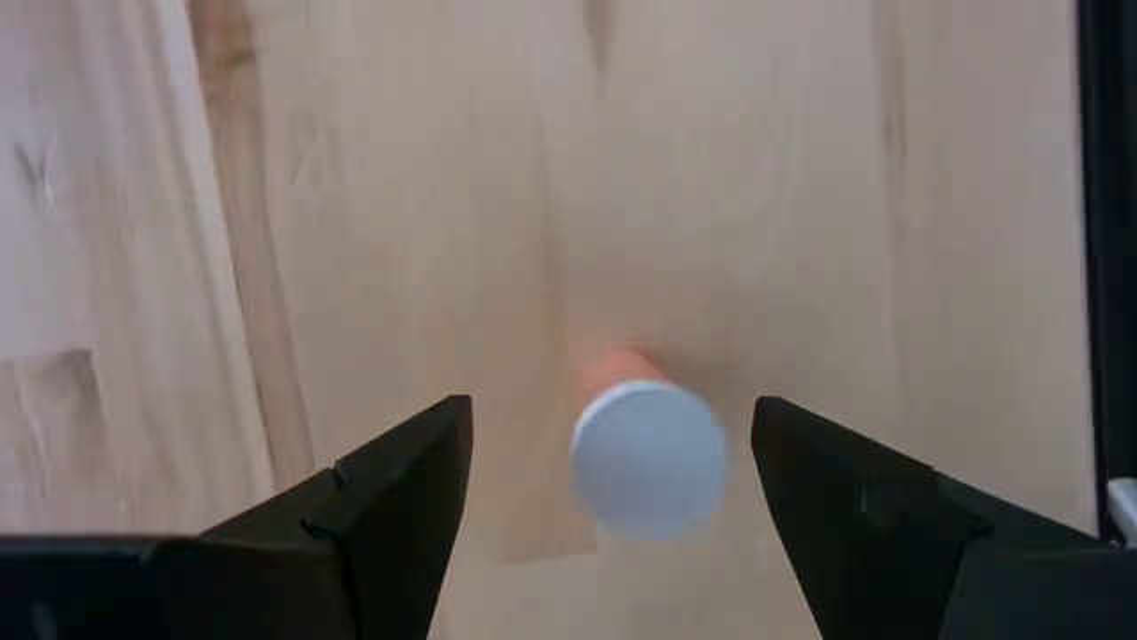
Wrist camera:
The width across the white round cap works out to 0.026 m.
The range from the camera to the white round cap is 0.096 m.
